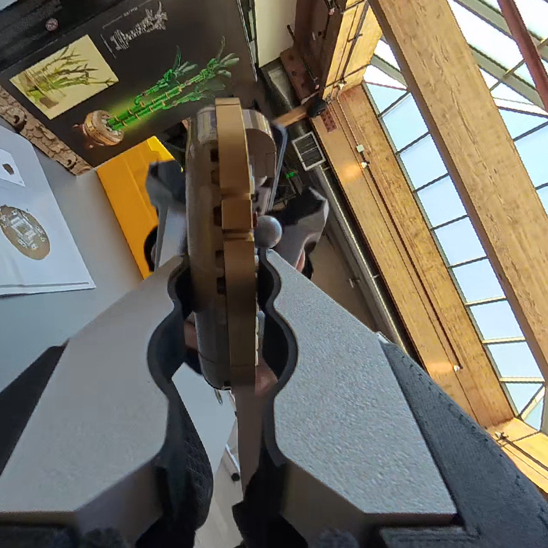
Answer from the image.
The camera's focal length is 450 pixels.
Estimate the real-world distance between the surface at (300, 198) and the surface at (397, 44). In centimetres, please. Number only.
Answer: 510.4
I'd like the distance from the camera to the surface at (85, 399). In centimetres, please. Number only.
Answer: 7.8
which of the surface at (300, 198) and the surface at (356, 366) does the camera see from farther away
Answer: surface at (300, 198)
What distance separates the surface at (404, 524) from the camera (centimetres)? Number only.
Answer: 6.3
